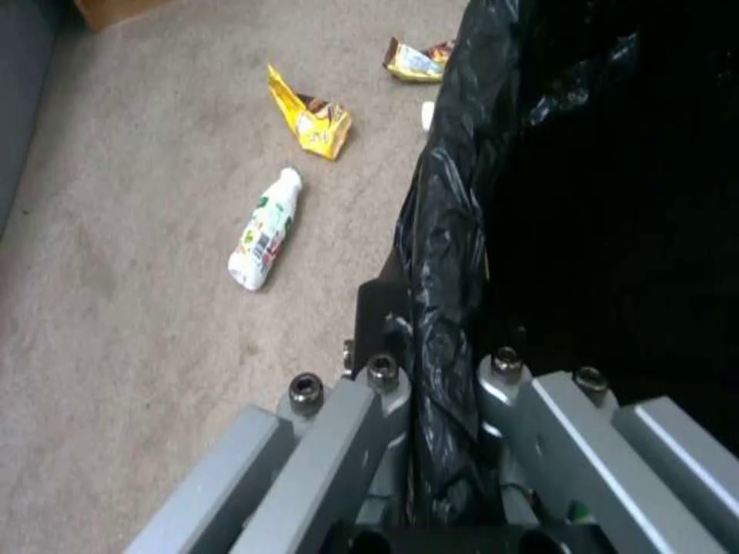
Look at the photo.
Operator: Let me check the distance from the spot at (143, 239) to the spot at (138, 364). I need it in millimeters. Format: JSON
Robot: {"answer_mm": 168}
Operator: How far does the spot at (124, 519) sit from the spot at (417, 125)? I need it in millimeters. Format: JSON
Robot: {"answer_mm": 524}
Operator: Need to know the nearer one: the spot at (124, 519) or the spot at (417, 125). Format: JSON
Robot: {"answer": "spot at (124, 519)"}
